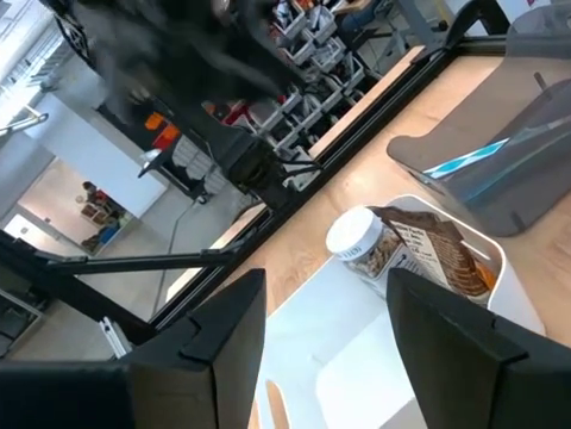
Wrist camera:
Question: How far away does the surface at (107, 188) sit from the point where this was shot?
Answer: 4.755 metres

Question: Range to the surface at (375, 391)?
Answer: 0.313 metres

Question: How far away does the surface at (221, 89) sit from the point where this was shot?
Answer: 0.288 metres

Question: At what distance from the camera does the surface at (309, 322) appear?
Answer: 0.351 metres

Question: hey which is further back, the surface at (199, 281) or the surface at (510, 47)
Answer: the surface at (199, 281)

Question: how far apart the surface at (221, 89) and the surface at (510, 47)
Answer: 0.309 metres

